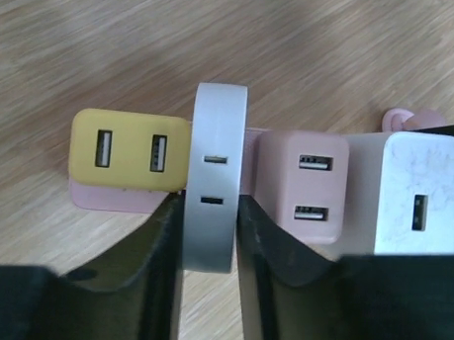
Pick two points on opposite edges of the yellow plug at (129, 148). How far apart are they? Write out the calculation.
Physical span ≈ 2.5 cm
Opposite edges: (126, 188), (132, 113)
Span in pixels = √((132 − 126)² + (188 − 113)²) = 75 px
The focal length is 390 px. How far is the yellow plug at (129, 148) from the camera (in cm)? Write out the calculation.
Depth = focal length × physical span ÷ span in pixels = 390 × 2.5 ÷ 75 = 13.0 cm
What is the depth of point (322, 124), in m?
0.28
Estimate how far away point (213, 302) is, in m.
0.26
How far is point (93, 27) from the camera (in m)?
0.18
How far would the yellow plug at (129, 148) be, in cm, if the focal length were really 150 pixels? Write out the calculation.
Depth = focal length × physical span ÷ span in pixels = 150 × 2.5 ÷ 75 = 5.0 cm
